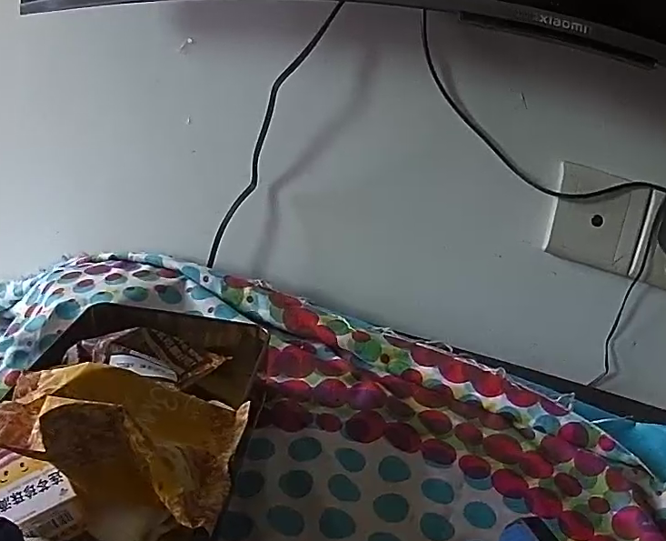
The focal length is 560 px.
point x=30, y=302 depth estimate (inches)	21.3
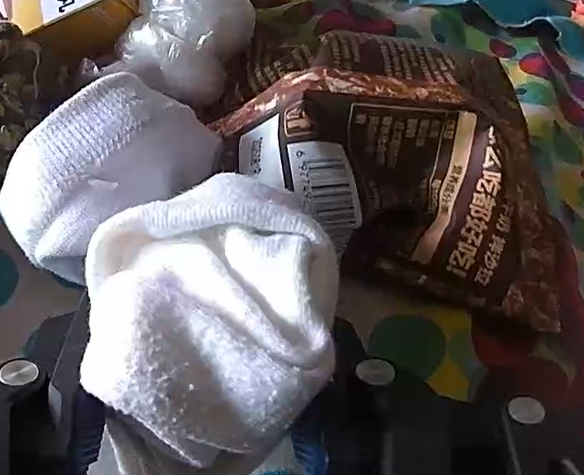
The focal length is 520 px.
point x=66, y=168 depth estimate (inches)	4.6
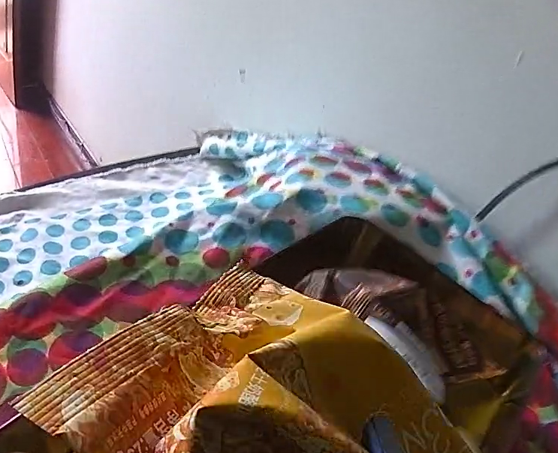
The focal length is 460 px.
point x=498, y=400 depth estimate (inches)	9.5
